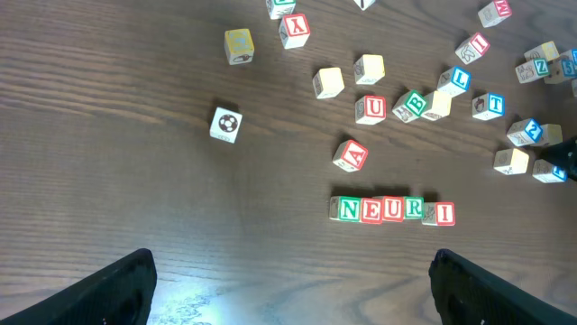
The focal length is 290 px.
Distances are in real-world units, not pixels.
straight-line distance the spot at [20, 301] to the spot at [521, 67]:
75.7 cm
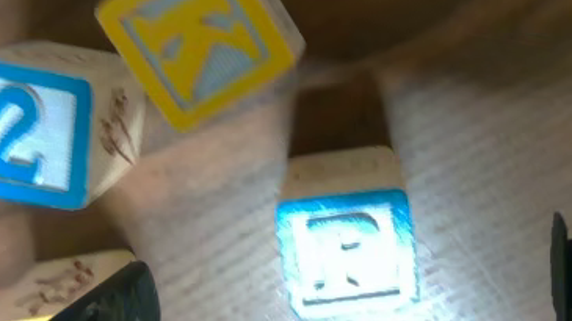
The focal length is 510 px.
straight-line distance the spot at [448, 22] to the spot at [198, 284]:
10.3 cm
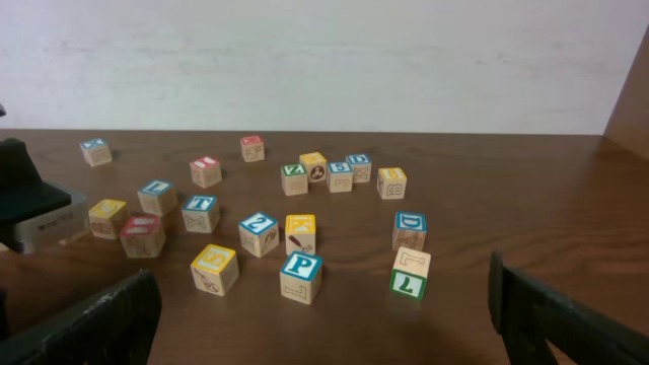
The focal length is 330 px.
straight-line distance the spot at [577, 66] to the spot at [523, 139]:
15.2 cm
